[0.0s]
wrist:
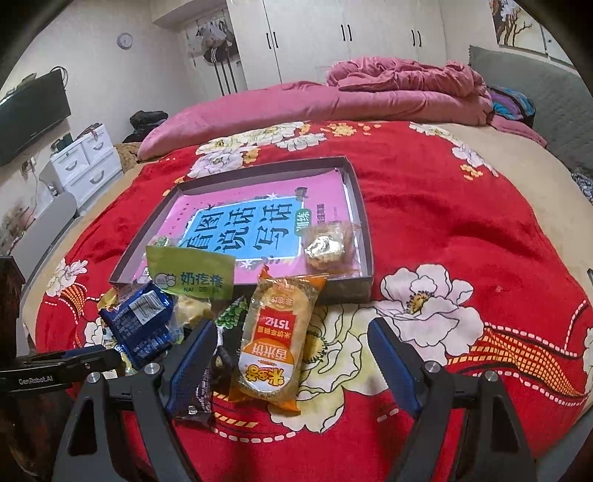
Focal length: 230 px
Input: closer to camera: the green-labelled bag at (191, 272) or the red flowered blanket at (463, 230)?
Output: the green-labelled bag
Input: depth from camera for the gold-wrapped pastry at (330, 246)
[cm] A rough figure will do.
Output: 19 cm
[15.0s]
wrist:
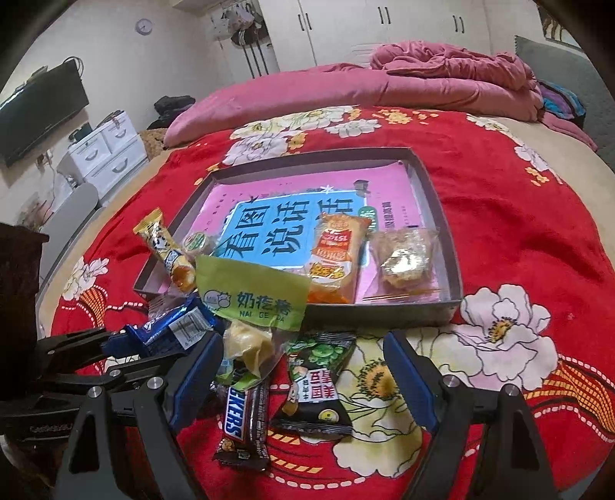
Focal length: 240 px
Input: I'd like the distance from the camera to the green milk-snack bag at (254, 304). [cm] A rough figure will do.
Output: 15 cm
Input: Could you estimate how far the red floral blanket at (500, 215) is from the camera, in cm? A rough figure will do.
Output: 18 cm
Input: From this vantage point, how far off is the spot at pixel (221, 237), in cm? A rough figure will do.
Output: 27 cm
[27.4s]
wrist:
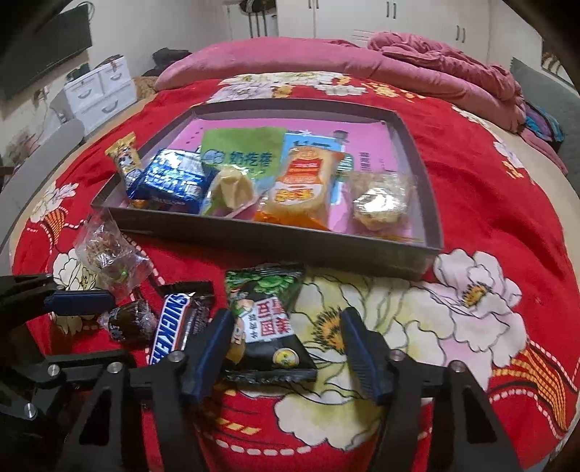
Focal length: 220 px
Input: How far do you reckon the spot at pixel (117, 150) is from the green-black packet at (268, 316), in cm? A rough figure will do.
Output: 23 cm
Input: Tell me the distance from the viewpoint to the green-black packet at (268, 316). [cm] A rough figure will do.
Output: 10 cm
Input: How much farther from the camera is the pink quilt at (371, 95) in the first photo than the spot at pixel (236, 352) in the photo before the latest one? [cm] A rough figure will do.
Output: 40 cm
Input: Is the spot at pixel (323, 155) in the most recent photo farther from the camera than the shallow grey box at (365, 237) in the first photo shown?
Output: no
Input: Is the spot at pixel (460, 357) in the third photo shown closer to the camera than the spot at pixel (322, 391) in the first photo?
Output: yes
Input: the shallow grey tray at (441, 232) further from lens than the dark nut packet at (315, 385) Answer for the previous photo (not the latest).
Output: yes
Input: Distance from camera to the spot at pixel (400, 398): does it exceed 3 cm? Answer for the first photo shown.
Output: yes
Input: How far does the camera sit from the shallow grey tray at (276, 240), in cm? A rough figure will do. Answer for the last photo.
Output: 13 cm
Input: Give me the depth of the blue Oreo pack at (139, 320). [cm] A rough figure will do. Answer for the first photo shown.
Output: 16 cm
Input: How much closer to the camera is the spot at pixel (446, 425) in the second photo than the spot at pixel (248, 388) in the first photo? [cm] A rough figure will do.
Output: 8 cm
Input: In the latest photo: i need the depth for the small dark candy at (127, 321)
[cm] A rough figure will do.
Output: 11 cm
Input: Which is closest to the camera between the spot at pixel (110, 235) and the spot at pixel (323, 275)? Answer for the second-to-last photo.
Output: the spot at pixel (323, 275)
